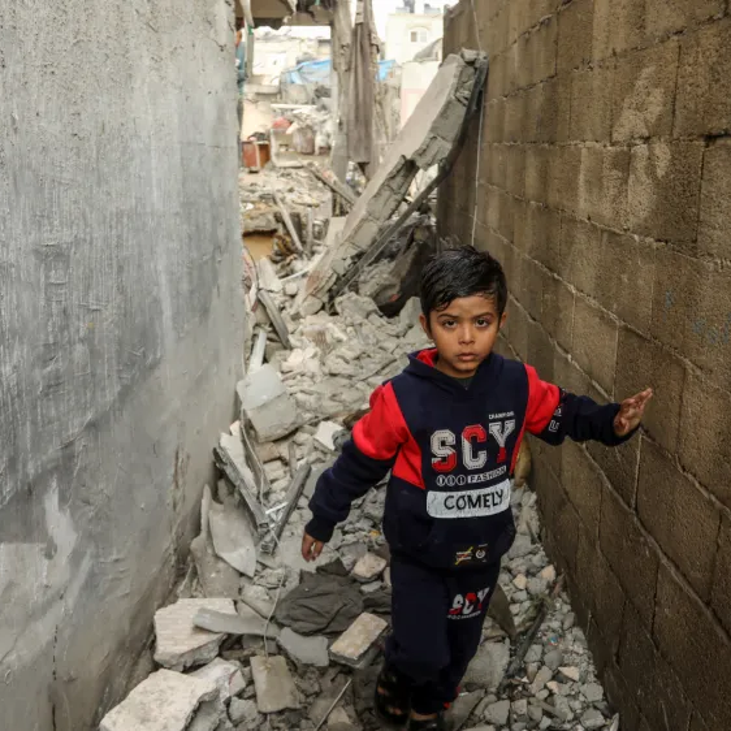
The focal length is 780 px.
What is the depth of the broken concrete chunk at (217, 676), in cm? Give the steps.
Endpoints: (207, 663), (241, 691)
Actual span ≈ 17.0 cm
Span in the image = √((241 - 207)² + (691 - 663)²) = 44 px
Distance from the camera = focal length · actual span / span in the image = 780 · 17.0 / 44 = 301.4 cm
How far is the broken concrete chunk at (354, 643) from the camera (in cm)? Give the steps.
Endpoints: (382, 617), (338, 663)
Actual span ≈ 24.8 cm
Span in the image = √((382 - 338)² + (663 - 617)²) = 64 px
Distance from the camera = focal length · actual span / span in the image = 780 · 24.8 / 64 = 302.2 cm
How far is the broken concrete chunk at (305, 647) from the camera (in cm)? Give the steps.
Endpoints: (276, 640), (328, 653)
Actual span ≈ 22.4 cm
Span in the image = √((328 - 276)² + (653 - 640)²) = 54 px
Distance from the camera = focal length · actual span / span in the image = 780 · 22.4 / 54 = 323.6 cm
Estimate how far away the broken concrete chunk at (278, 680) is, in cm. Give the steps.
Endpoints: (274, 654), (274, 713)
Actual span ≈ 22.8 cm
Span in the image = 713 - 654 = 59 px
Distance from the camera = focal length · actual span / span in the image = 780 · 22.8 / 59 = 301.4 cm
